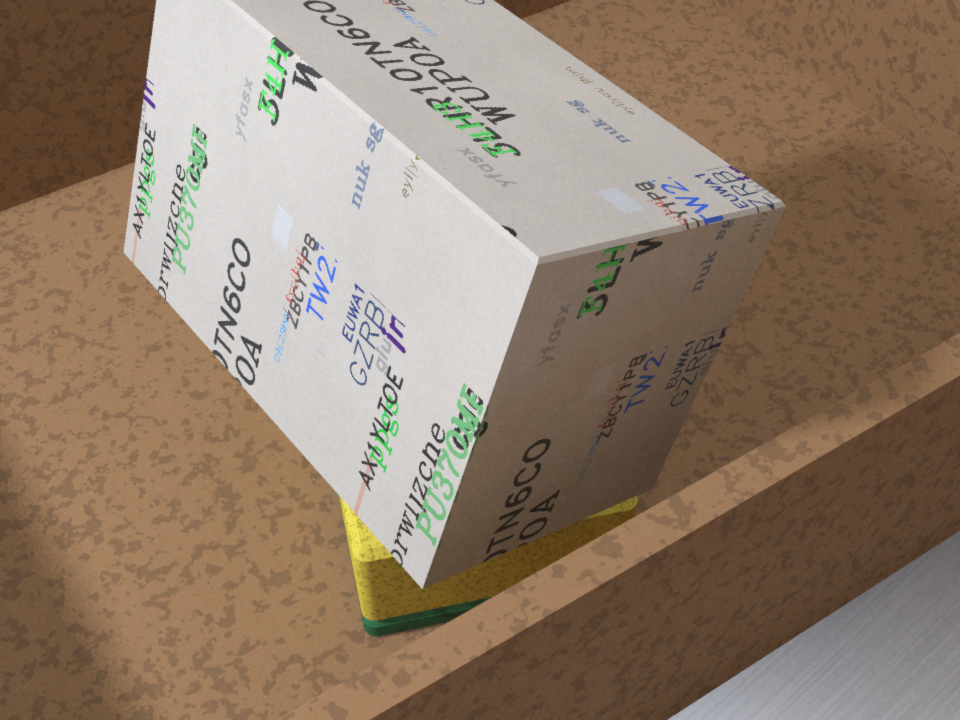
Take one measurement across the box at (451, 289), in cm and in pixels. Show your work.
True size ≈ 13.8 cm
Opposite edges: (146, 77), (672, 443)
Size in pixels = √((672 − 146)² + (443 − 77)²) = 641 px
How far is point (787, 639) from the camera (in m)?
0.296
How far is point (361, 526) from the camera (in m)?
0.276
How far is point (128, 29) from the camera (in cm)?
38.8
